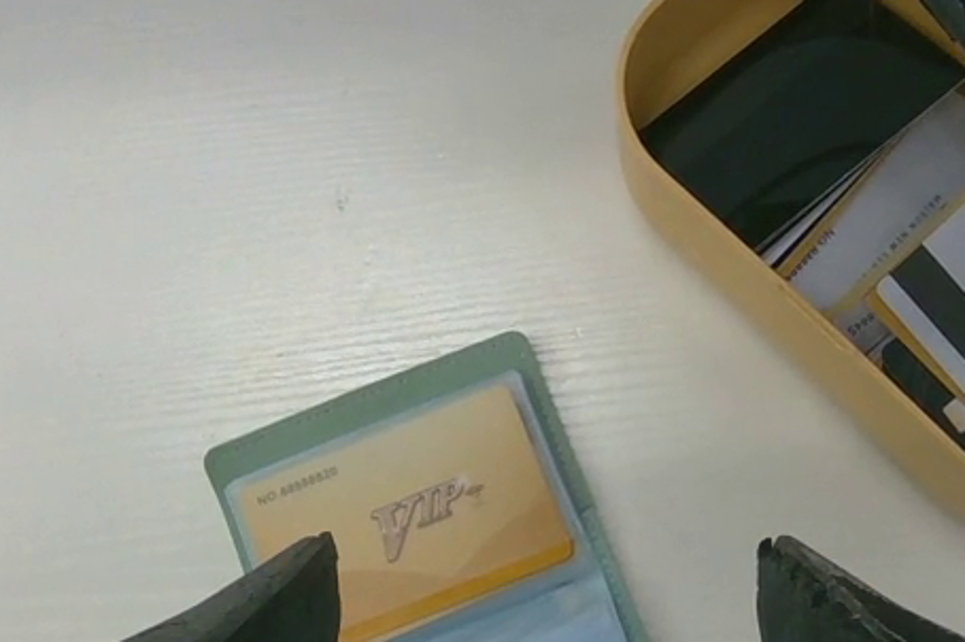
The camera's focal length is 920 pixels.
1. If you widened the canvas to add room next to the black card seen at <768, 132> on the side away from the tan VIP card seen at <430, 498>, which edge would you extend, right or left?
right
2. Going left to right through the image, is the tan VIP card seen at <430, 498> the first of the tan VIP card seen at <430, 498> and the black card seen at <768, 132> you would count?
yes
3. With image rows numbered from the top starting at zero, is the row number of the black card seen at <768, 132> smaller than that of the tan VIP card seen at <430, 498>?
yes
